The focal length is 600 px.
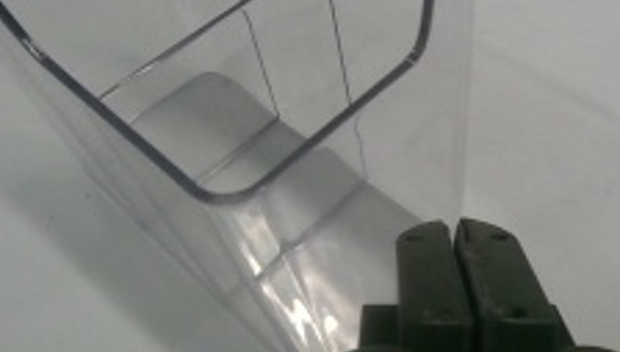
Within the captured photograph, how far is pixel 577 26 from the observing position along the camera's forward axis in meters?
0.224

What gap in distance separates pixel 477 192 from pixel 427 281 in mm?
107

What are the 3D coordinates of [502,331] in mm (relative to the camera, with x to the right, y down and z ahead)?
(24, 19, 72)

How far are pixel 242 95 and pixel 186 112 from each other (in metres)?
0.021

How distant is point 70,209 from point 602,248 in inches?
6.68

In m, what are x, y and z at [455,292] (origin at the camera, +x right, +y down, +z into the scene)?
(0.020, 0.016, 0.082)

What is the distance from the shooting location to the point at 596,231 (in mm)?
169

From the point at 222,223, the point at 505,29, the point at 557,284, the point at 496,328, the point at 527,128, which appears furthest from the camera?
the point at 505,29

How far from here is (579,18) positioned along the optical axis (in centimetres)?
22.7

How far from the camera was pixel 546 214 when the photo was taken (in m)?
0.176

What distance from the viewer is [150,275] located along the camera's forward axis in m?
0.188

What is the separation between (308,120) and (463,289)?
0.131 metres

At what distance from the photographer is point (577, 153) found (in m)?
0.187

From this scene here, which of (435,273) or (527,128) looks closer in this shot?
(435,273)

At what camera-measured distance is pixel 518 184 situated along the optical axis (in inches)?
7.27

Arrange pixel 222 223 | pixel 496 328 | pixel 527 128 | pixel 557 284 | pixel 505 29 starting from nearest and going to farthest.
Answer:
pixel 496 328, pixel 222 223, pixel 557 284, pixel 527 128, pixel 505 29

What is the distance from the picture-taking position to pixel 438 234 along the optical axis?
104 mm

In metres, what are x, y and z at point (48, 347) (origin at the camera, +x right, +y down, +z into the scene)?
(-0.074, 0.049, 0.180)

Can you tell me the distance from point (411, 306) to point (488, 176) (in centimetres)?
12.0

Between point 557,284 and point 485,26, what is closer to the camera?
point 557,284

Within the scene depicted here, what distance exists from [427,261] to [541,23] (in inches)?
6.70

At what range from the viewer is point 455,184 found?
132 mm
